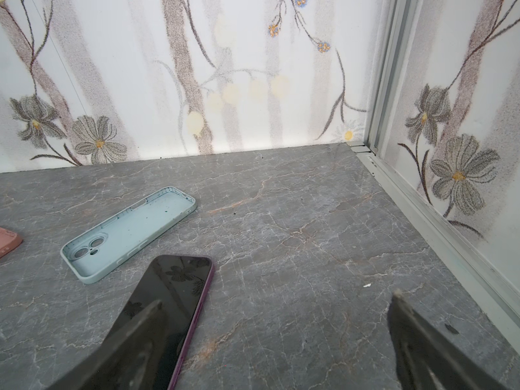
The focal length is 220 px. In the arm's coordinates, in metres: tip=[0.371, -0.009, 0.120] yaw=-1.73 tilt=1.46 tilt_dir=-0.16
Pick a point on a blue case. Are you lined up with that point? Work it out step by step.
Blue case: at (132, 232)
Going straight down, the gripper lands: below the picture
Error right in the picture ≈ -0.192 m
Error up in the picture ≈ 0.162 m
Picture right, in the arm's axes = (cos(yaw), sin(yaw)) = (cos(-1.73), sin(-1.73)) = (-0.159, -0.987)
Picture up, in the arm's axes = (-sin(yaw), cos(yaw)) = (0.987, -0.159)
Move = error right × picture right + error up × picture up = -0.192 × (-0.159, -0.987) + 0.162 × (0.987, -0.159) = (0.190, 0.164) m
Target = tip + move = (0.371, -0.009) + (0.190, 0.164) = (0.561, 0.155) m
Length of the move = √(0.190² + 0.164²) = 0.251 m
Lined up (within 0.02 m)? 0.251 ≥ 0.02, so no
